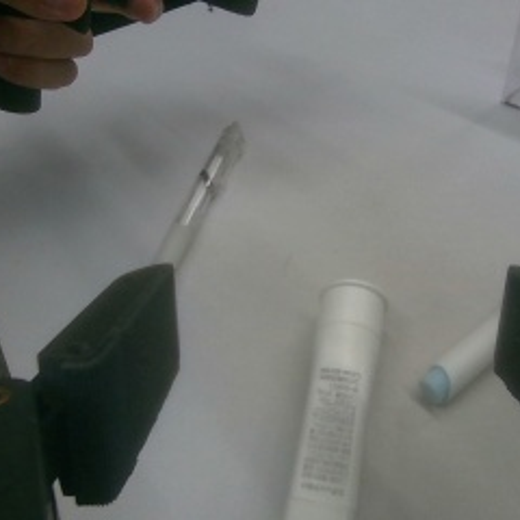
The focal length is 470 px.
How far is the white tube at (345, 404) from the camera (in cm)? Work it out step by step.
Actual size ≈ 1.8 cm
Edge pixels: (308, 398), (366, 408)
Size in the image = √((366 − 308)² + (408 − 398)²) = 59 px
Depth = focal length × actual size ÷ size in the image = 470 × 1.8 ÷ 59 = 14.3 cm
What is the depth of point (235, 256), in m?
0.224
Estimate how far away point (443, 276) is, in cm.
20.5
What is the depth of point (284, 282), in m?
0.211
